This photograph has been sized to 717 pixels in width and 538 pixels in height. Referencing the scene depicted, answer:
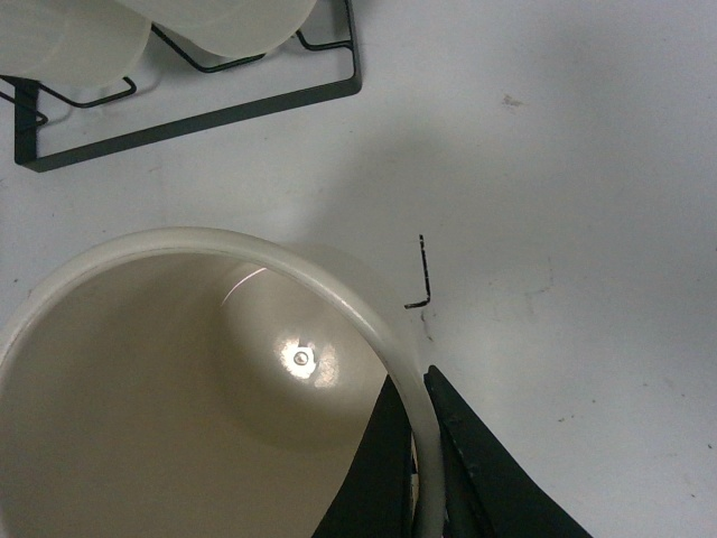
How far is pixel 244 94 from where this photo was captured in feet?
0.83

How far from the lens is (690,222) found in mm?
197

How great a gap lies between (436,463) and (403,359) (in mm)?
19

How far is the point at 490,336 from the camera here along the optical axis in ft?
0.69

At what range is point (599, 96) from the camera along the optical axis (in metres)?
0.21

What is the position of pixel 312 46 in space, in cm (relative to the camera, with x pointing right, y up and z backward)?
(-2.6, 12.4, -24.2)

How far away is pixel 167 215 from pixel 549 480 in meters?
0.24

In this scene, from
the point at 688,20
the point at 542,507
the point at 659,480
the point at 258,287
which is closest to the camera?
the point at 542,507

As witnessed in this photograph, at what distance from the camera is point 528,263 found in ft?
0.69

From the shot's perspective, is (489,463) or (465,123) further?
(465,123)

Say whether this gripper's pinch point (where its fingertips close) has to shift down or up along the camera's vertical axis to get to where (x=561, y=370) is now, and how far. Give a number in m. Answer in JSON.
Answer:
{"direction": "down", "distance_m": 0.021}

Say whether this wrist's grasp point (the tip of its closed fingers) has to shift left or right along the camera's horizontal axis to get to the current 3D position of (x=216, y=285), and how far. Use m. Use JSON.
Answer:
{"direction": "left", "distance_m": 0.056}

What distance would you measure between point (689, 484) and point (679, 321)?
2.65 inches

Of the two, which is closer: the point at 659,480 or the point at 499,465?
the point at 499,465

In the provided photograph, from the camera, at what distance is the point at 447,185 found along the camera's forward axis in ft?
0.74

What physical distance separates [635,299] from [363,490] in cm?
18.2

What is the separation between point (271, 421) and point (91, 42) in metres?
0.17

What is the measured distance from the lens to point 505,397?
0.668ft

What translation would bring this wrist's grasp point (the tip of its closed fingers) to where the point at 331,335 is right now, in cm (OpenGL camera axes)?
(-1.8, 0.0, -6.2)

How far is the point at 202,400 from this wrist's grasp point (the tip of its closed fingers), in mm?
84

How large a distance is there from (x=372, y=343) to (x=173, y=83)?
254 mm

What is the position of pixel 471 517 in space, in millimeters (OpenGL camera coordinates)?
(17, -36, -65)

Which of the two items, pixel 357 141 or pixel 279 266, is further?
pixel 357 141

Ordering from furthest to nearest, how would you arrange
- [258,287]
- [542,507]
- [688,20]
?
1. [688,20]
2. [258,287]
3. [542,507]

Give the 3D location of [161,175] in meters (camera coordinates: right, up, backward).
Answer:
(-0.119, 0.060, -0.267)

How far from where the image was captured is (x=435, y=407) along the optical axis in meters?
0.08

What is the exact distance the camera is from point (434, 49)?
23.8cm
